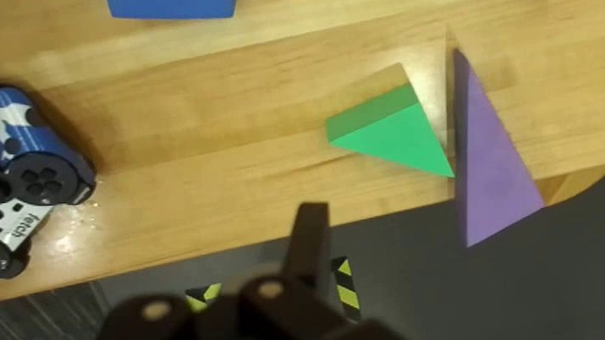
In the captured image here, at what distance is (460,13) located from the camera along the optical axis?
0.440m

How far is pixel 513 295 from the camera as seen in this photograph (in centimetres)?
193.0

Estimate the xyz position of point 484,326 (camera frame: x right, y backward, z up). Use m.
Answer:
(0.600, -1.996, -0.519)

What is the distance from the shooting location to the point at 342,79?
1.528 ft

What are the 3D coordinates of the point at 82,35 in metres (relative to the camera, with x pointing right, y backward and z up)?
(-0.147, -0.445, 0.092)

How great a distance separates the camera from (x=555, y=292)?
193.2cm

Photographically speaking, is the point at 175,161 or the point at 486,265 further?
the point at 486,265

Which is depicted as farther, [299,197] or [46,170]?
[299,197]

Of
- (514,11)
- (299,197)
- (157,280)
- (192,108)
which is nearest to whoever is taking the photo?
(514,11)

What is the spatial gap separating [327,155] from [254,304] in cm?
39.0

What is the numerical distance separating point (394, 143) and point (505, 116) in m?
0.103

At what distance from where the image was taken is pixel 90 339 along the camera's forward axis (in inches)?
75.83

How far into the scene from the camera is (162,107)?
1.557ft

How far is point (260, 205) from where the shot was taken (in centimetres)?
52.2

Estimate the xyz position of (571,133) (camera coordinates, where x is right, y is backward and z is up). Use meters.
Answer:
(0.224, -0.492, 0.031)

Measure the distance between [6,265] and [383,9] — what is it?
0.337m

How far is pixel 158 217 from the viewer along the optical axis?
0.526 m

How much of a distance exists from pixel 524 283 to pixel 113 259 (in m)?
1.637

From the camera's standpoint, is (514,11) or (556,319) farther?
(556,319)

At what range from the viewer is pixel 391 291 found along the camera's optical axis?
74.58 inches

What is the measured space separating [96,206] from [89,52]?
0.425 ft

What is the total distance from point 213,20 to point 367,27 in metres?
0.108

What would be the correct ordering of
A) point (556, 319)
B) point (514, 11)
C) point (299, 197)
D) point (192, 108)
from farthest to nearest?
point (556, 319) > point (299, 197) > point (192, 108) > point (514, 11)
